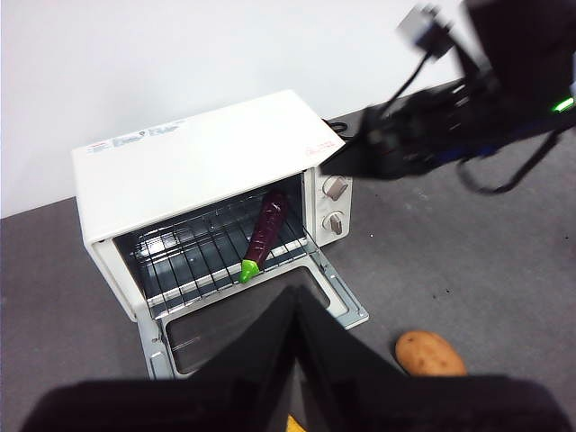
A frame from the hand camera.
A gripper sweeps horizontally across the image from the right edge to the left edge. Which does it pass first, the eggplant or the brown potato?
the brown potato
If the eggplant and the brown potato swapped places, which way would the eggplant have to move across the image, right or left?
right
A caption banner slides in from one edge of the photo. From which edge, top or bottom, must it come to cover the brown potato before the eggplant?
bottom
